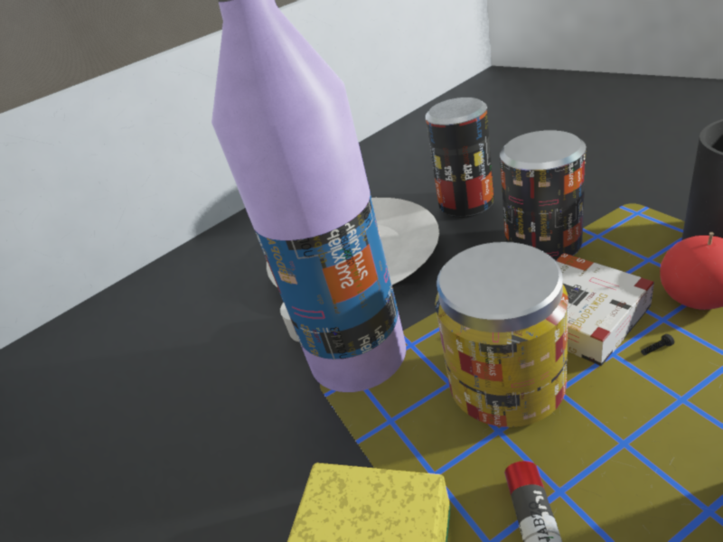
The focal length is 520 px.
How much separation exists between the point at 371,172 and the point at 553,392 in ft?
1.564

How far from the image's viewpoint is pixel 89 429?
46.7 centimetres

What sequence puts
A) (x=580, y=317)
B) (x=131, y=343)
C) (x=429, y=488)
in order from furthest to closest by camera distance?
(x=131, y=343) → (x=580, y=317) → (x=429, y=488)

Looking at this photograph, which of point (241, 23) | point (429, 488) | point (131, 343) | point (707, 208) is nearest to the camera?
point (241, 23)

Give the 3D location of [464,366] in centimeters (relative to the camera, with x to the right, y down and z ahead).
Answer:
(6.9, 6.4, 34.9)

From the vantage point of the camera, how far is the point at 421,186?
0.693 metres

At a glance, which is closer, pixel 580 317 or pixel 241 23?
pixel 241 23

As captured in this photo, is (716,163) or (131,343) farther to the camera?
(131,343)

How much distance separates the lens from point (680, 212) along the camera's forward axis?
0.529 m

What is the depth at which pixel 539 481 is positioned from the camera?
0.320 meters

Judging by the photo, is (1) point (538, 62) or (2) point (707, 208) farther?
(1) point (538, 62)

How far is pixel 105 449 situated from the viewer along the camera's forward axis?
0.444 metres

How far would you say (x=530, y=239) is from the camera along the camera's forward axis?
1.613 ft

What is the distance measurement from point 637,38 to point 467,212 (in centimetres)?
47.3

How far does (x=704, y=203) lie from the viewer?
17.19 inches

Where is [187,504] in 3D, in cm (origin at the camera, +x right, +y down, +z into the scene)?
(-12.9, 17.3, 38.3)

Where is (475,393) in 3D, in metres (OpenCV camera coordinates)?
(0.079, 0.085, 0.358)

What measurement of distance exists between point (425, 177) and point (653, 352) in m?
0.392

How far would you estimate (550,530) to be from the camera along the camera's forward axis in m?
0.293

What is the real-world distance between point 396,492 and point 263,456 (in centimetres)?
13.3

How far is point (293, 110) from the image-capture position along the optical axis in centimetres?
29.6

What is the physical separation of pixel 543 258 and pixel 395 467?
7.01 inches

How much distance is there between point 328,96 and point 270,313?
29.0 centimetres
